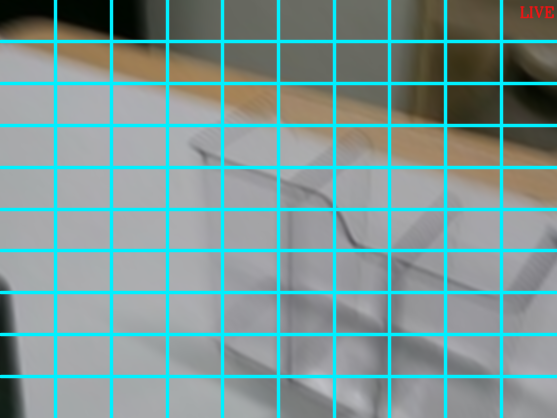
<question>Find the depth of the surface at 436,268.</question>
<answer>286 mm.</answer>
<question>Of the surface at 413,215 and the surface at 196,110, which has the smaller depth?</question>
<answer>The surface at 413,215.</answer>
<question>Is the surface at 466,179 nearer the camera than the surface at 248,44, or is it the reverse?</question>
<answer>The surface at 466,179.</answer>
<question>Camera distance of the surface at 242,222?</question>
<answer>272 mm.</answer>
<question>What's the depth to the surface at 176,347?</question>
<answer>323 mm.</answer>
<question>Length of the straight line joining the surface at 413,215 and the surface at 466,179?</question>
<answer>29 mm.</answer>
